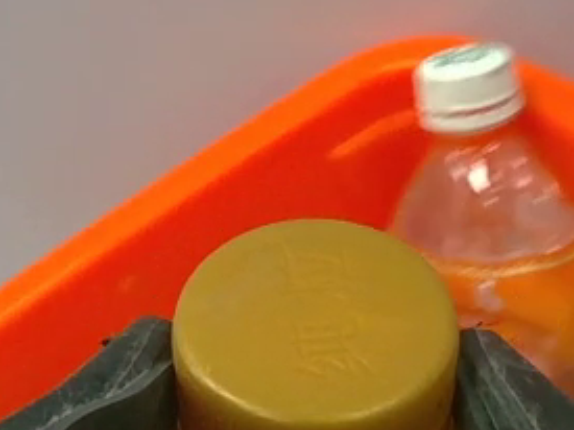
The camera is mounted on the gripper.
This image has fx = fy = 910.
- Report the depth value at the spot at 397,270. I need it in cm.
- About 12.2 centimeters.
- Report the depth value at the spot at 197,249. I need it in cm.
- About 32.7 centimeters.
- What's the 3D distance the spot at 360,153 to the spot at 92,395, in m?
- Estimated: 0.244 meters.
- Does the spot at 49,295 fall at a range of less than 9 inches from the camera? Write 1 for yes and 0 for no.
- 0
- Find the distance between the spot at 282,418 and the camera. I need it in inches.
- Estimated at 4.1 inches.
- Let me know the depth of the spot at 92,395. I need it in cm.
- 10.7 centimeters or so.
